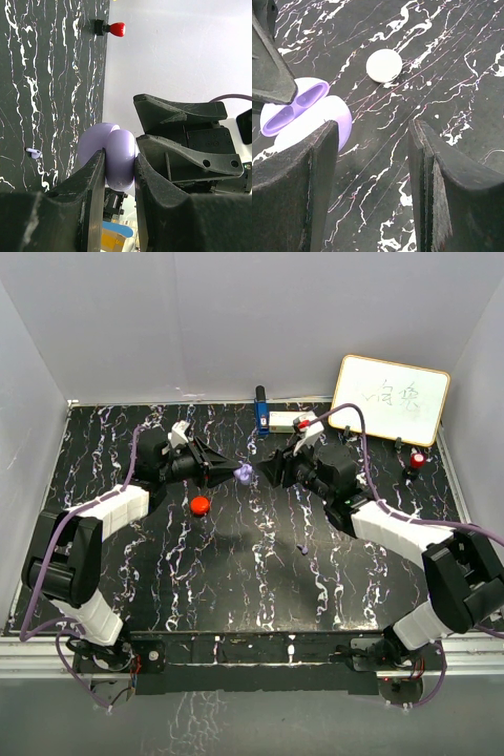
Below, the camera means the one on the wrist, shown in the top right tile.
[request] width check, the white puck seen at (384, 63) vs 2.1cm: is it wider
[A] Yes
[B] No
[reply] A
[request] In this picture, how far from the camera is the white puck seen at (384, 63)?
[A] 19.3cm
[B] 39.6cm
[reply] B
